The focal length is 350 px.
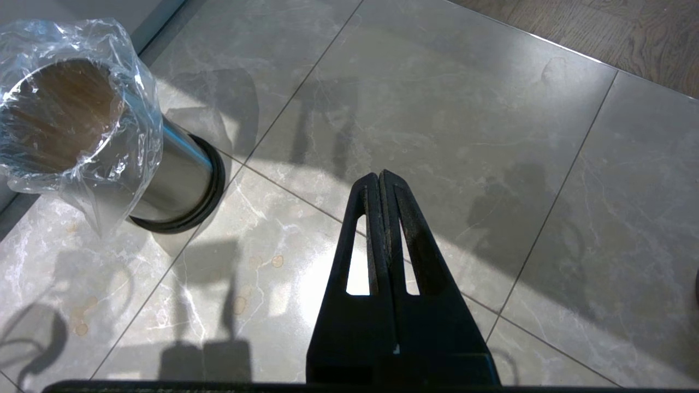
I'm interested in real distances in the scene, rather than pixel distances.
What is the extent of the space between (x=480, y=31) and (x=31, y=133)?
87.6cm

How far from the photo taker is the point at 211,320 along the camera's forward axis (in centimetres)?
67.4

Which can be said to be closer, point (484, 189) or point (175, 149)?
point (175, 149)

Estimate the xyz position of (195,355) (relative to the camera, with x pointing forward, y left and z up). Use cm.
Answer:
(65.8, 29.8, -29.7)

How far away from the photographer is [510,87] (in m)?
0.755

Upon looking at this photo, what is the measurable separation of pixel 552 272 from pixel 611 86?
422 millimetres

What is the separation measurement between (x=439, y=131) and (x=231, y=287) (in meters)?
0.529

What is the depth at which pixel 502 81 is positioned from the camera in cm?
76.1

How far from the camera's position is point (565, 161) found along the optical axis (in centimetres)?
69.8

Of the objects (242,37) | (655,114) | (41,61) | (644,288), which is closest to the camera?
(41,61)

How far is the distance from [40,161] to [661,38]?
1.210 meters

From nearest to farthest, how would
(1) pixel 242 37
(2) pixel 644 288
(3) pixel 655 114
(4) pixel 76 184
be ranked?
(4) pixel 76 184 → (2) pixel 644 288 → (3) pixel 655 114 → (1) pixel 242 37

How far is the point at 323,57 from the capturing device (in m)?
0.816

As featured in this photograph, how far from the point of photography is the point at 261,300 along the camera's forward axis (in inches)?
26.61

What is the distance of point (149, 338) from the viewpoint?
674mm

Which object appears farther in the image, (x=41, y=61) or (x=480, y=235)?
(x=480, y=235)

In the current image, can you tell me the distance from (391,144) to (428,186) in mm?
119

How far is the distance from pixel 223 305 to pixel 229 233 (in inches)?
5.58

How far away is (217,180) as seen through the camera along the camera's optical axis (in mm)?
736

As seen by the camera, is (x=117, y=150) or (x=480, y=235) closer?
(x=117, y=150)

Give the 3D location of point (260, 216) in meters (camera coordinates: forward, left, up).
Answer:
(0.724, 0.191, -0.038)

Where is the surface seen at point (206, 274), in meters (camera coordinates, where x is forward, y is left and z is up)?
(0.699, 0.293, -0.154)

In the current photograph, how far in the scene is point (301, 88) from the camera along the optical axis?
798 mm
